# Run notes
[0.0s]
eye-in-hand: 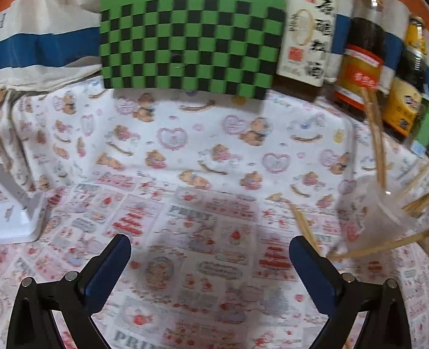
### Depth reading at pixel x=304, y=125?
194 millimeters

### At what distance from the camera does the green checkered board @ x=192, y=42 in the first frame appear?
133 millimeters

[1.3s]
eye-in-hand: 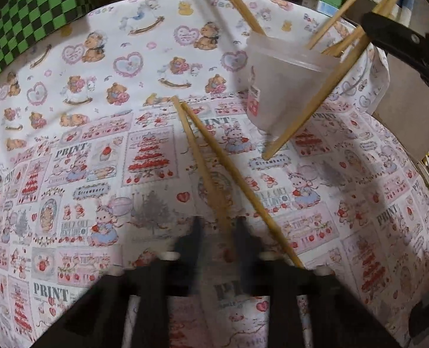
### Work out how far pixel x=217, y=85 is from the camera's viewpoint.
228 millimeters

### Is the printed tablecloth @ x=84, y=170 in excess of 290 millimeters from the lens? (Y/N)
N

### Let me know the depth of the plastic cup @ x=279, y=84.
140 millimeters

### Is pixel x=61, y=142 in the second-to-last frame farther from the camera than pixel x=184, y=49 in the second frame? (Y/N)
Y

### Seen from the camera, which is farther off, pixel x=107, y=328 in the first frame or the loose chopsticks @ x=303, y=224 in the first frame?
the loose chopsticks @ x=303, y=224 in the first frame

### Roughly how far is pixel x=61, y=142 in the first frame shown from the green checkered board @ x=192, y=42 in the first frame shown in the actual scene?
272 millimeters

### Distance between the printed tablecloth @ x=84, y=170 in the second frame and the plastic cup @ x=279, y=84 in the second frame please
211 millimeters

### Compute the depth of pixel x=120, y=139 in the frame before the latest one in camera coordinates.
227 millimeters

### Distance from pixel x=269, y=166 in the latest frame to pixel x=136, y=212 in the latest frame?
125 millimeters

